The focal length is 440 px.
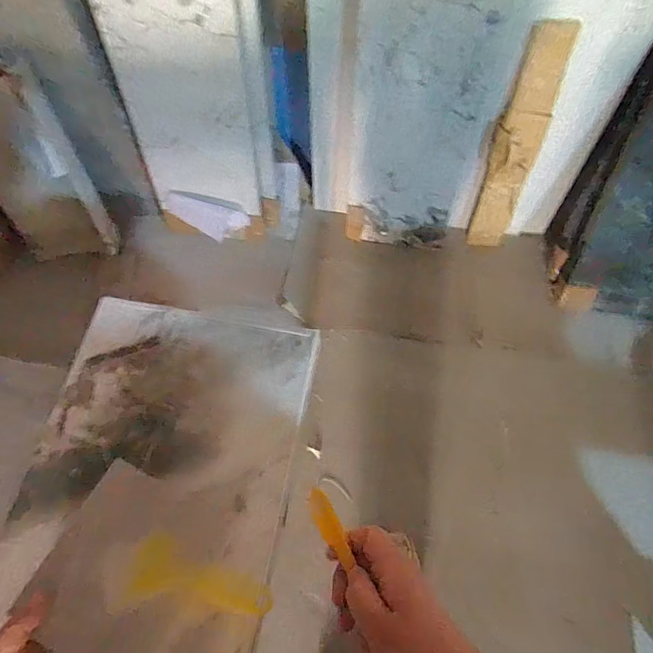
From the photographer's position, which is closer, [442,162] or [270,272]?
[442,162]

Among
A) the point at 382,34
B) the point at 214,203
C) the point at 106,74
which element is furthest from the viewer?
the point at 214,203

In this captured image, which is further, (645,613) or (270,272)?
(270,272)

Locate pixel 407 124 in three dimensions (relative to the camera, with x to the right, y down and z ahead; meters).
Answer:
(0.217, -0.541, 1.181)

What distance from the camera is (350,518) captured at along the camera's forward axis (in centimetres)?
117.1

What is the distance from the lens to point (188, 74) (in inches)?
45.15

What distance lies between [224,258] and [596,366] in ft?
4.018

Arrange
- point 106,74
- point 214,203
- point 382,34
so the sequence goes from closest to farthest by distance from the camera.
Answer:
point 382,34 < point 106,74 < point 214,203

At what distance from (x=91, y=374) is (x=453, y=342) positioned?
1.049 meters

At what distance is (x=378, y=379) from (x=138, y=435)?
91.3cm

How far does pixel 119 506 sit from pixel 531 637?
3.777 ft

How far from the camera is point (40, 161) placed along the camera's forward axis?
132.0 cm

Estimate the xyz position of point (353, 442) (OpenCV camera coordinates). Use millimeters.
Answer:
(80, 335, 1282)

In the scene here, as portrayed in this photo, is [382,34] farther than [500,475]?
No

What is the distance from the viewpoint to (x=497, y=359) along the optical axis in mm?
1302

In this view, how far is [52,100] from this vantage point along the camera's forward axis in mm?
1231

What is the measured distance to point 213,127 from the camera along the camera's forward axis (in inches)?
49.16

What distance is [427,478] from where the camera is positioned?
125.9 centimetres

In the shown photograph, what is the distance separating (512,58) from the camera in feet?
3.345

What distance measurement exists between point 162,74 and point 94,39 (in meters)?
0.185

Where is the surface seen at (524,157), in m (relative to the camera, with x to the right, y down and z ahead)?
(0.531, -0.453, 1.185)

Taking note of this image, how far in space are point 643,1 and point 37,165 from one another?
161.6 centimetres

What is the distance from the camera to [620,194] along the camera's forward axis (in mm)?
1159
